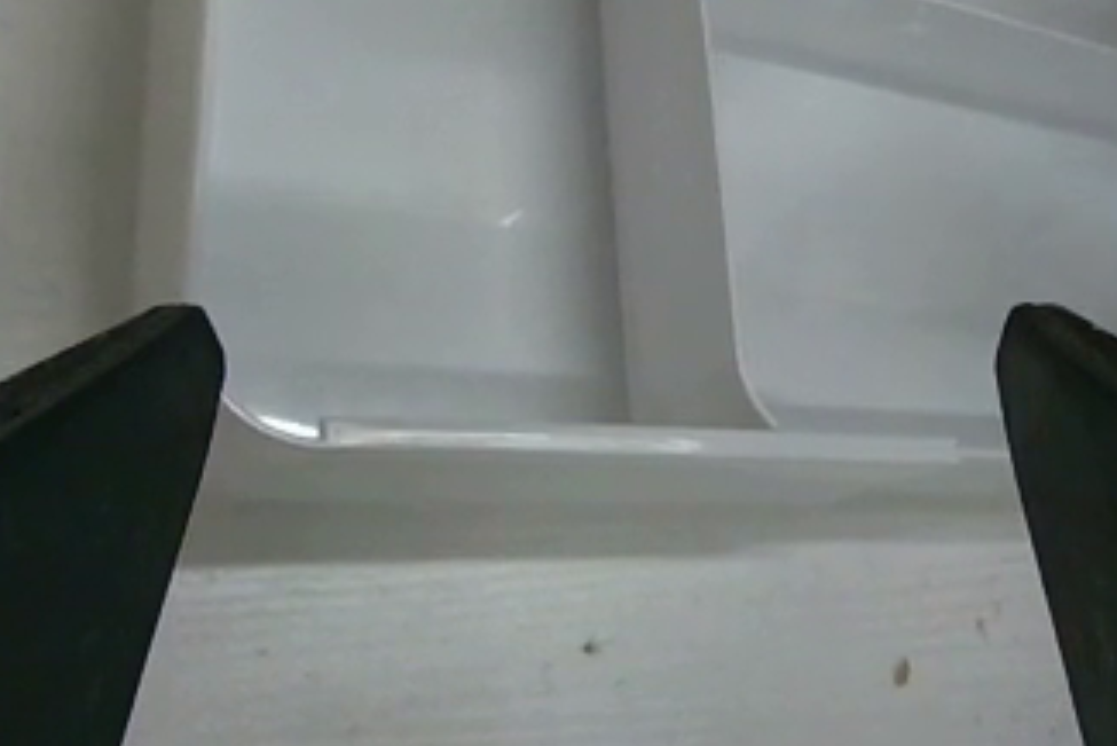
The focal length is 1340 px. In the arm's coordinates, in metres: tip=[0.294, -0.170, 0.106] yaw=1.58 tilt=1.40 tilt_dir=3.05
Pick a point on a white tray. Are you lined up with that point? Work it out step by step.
White tray: at (544, 187)
Where the gripper would land if lowered straight down: (407, 462)
Error right in the image ~ 0.036 m
Error up in the image ~ 0.070 m
Image right, in the arm's axes = (cos(yaw), sin(yaw)) = (cos(1.58), sin(1.58)) = (-0.009, 1.000)
Image up, in the arm's axes = (-sin(yaw), cos(yaw)) = (-1.000, -0.009)
Move = error right * image right + error up * image up = 0.036 * (-0.009, 1.000) + 0.070 * (-1.000, -0.009) = (-0.070, 0.035) m
Target = tip + move = (0.294, -0.170) + (-0.070, 0.035) = (0.224, -0.135) m
Length of the move = sqrt((-0.070)**2 + 0.035**2) = 0.078 m
Lined up (within 0.02 m)? 0.078 >= 0.02, so no
